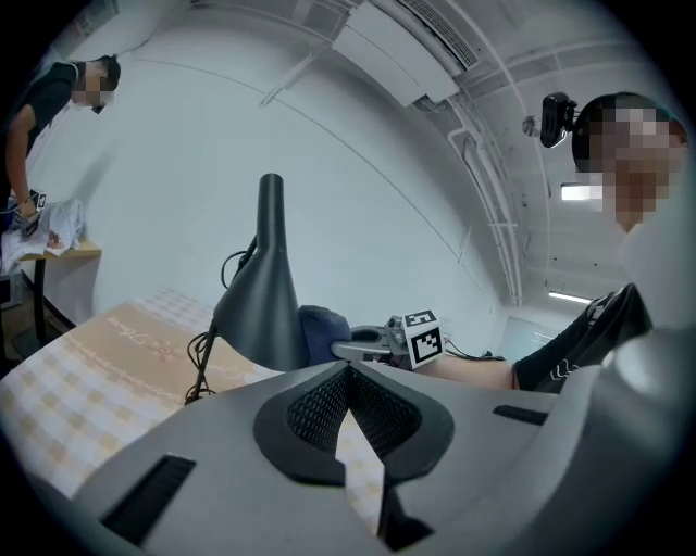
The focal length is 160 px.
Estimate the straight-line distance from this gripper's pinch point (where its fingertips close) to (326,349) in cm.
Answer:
17.9

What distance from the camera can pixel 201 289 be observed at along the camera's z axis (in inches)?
30.07

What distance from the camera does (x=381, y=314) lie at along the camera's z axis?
1396 millimetres

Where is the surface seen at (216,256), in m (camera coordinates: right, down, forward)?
(-0.733, -0.136, 0.792)

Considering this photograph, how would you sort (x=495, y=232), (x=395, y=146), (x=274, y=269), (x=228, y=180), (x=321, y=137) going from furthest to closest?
(x=495, y=232) → (x=395, y=146) → (x=321, y=137) → (x=228, y=180) → (x=274, y=269)

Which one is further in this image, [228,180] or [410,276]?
[410,276]

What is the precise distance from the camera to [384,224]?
1282 millimetres

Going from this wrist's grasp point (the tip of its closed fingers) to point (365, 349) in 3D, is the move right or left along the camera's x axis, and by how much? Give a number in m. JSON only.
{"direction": "right", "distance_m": 0.025}

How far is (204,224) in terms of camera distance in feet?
2.41

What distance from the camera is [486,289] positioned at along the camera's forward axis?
95.20 inches

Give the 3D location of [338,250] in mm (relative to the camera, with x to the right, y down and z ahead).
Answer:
(-49, -213, 1140)

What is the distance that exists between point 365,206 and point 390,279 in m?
0.64

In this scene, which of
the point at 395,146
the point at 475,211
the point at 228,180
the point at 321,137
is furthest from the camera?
the point at 475,211

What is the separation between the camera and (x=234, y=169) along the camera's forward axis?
75.1cm

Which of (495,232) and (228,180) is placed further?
(495,232)

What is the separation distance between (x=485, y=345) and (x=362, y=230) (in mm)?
4104

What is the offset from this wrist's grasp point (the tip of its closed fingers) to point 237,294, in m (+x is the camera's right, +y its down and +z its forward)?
(-0.146, -0.035, 0.077)

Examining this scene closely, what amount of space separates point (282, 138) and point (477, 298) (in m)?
3.23

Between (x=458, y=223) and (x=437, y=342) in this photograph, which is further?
(x=458, y=223)

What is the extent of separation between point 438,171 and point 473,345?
122.72 inches

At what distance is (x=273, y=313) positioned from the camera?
0.19 m

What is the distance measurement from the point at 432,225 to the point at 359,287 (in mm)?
1050

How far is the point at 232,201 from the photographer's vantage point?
78.5 cm

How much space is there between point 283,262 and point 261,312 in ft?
0.27

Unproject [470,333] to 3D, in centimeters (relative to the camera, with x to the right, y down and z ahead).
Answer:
(218.7, 94.1, 240.5)

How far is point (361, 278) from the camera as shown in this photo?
1.26 m

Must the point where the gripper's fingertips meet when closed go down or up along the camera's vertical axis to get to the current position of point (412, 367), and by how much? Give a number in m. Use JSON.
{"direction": "down", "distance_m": 0.088}
